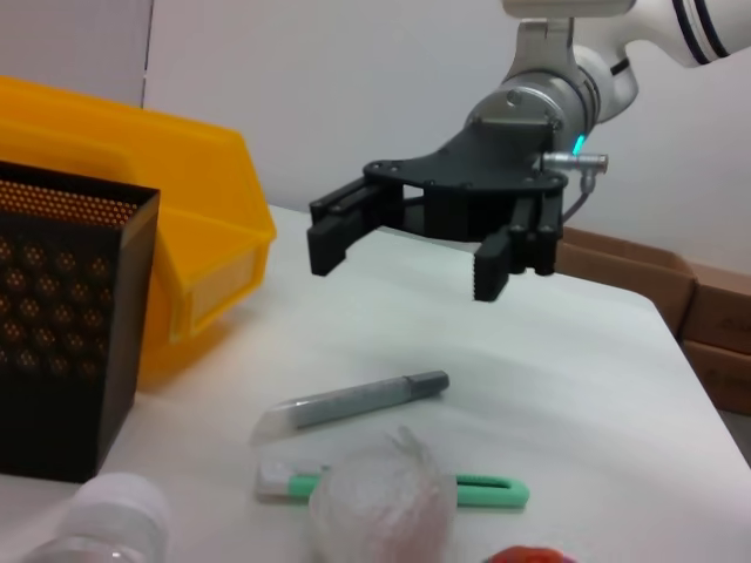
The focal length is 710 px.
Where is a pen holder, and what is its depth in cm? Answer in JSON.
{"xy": [76, 233], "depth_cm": 25.8}
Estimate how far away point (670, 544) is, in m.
0.333
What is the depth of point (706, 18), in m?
0.438
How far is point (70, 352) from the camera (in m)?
0.273
